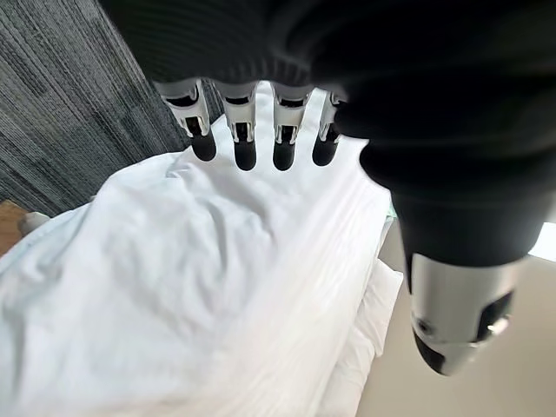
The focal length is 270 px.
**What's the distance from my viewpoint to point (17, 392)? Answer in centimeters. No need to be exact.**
20 centimeters

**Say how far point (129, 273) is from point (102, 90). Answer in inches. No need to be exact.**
16 inches

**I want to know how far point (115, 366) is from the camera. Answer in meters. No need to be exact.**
0.23 meters

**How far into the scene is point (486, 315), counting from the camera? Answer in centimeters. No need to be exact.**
7 centimeters

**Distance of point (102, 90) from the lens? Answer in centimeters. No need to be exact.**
49 centimeters

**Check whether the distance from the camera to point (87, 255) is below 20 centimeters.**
no

